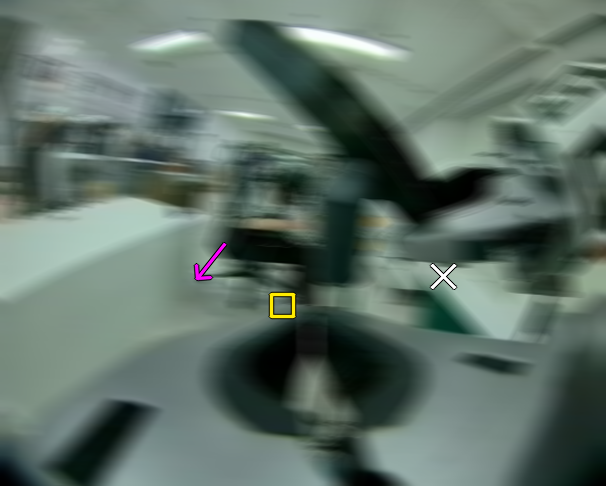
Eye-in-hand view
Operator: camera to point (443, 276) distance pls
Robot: 1.1 metres.
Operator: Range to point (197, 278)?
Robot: 1.4 metres.
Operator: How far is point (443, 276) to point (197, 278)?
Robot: 2.0 metres.
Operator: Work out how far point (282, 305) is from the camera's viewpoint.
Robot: 1.4 metres.
